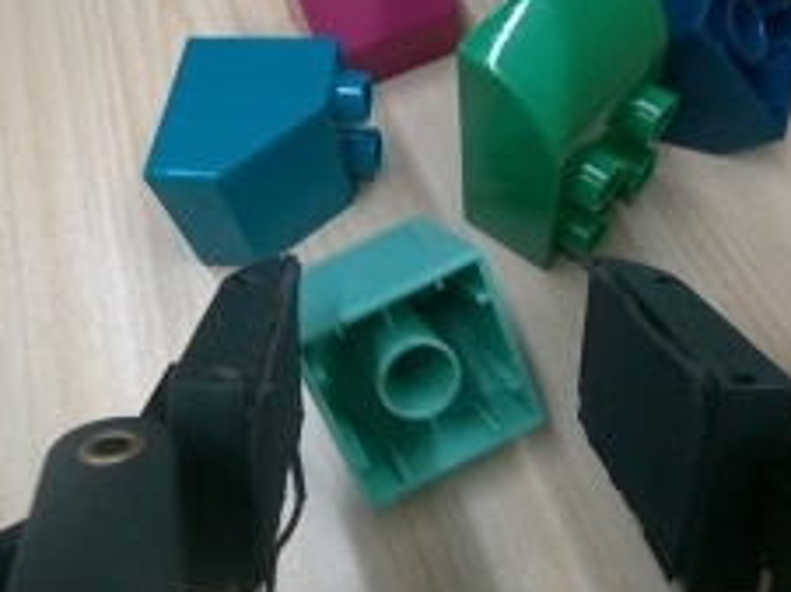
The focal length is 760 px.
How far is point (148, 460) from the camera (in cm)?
6.6
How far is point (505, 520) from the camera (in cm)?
12.4
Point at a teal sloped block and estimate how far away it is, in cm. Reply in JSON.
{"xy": [421, 387], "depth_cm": 9.9}
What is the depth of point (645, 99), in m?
0.13
